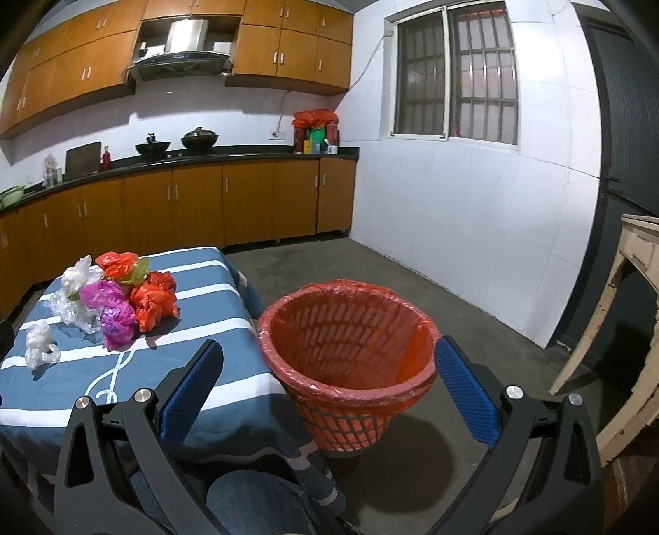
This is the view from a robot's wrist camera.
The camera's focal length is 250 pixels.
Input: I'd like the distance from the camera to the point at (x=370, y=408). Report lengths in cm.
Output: 25.0 centimeters
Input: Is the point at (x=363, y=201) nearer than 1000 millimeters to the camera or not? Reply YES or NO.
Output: NO
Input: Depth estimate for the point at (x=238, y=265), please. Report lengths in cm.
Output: 172.0 centimeters
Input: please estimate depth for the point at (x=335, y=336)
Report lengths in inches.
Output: 20.2 inches
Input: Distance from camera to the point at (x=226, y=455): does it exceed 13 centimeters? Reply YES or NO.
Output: YES
